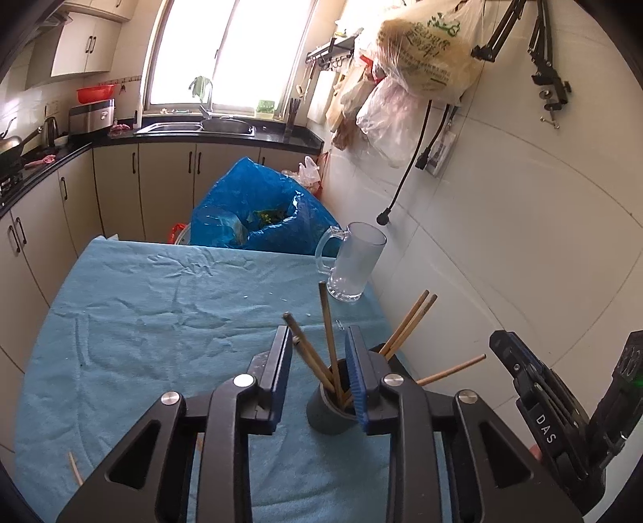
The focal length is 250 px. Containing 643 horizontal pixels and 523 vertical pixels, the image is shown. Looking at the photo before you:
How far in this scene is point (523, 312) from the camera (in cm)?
30.4

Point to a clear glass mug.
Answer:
(354,264)

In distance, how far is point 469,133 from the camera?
1.317 feet

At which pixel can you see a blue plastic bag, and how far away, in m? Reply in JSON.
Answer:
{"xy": [257, 213], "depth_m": 0.795}

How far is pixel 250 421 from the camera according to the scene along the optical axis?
0.066 metres

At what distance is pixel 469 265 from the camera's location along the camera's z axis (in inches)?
16.83

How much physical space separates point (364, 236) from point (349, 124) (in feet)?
2.043

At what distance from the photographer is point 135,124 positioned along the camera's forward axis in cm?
108.1

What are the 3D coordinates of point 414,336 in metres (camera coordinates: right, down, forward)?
(0.238, 0.167, 0.567)

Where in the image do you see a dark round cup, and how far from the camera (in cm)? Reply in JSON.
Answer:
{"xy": [328, 416], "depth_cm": 25.3}

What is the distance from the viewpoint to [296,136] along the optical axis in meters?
1.493

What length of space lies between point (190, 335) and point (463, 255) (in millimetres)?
529

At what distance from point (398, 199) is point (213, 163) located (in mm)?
1057

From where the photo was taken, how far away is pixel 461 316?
0.439 metres

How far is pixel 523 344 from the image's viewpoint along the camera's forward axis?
5.97 inches

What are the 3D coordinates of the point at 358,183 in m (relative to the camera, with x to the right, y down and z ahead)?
(0.148, -0.326, 0.892)

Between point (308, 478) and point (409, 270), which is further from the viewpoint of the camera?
point (409, 270)

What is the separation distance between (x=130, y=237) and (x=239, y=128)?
3.388 feet

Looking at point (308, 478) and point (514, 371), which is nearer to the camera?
point (514, 371)

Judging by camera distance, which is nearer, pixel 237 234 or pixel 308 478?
pixel 308 478
